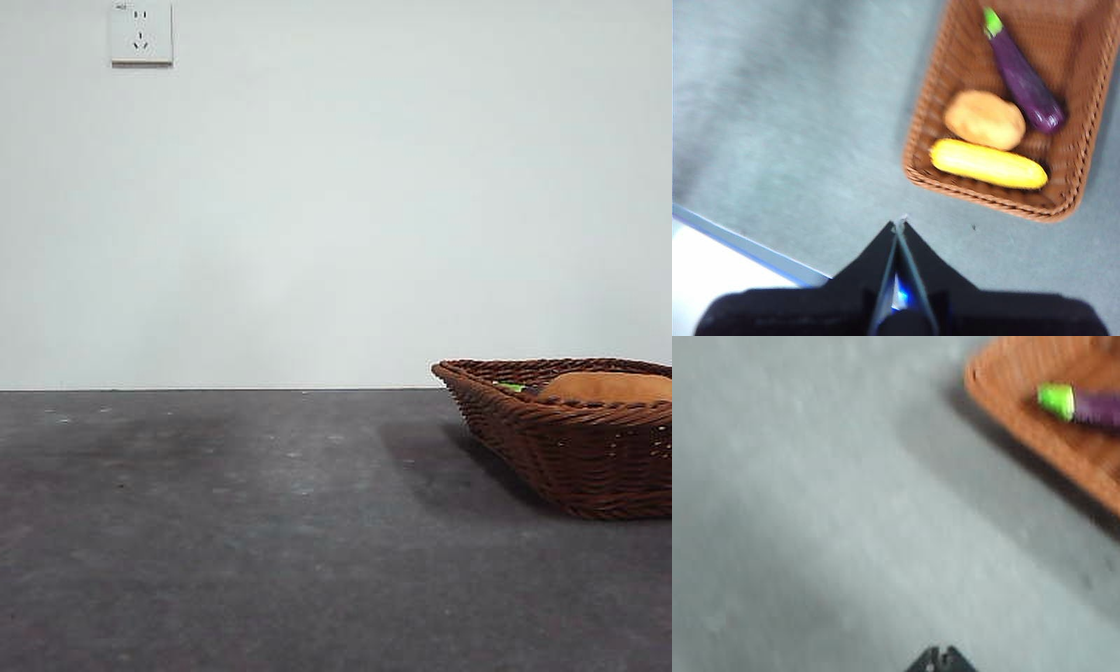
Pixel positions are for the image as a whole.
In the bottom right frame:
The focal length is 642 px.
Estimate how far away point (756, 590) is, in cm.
49.8
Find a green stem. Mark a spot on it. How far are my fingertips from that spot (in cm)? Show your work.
Where the fingertips would meet: at (940, 668), depth ≈ 13.3 cm
Green stem: at (1057, 400), depth ≈ 55.4 cm
Ahead = object depth − fingertip depth = 55.4 − 13.3 = 42.1 cm
Right of the fingertips ≈ 10.0 cm
Down from the fingertips ≈ -14.6 cm
Straight-line distance = √(ahead² + right² + down²) = √(42.1² + 10.0² + (-14.6)²) = 45.7 cm
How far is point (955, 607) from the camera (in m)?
0.487
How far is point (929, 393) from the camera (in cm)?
59.8
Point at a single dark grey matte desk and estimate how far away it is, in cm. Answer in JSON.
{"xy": [761, 524], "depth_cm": 52.8}
